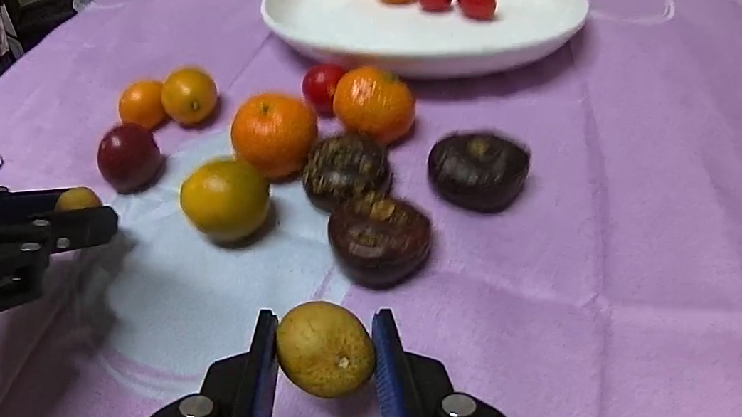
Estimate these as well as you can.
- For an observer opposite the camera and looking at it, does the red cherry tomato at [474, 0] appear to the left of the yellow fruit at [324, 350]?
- yes
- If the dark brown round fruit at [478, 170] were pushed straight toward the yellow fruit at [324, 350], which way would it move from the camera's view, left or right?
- left
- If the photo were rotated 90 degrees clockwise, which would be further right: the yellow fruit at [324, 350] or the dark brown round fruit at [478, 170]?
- the dark brown round fruit
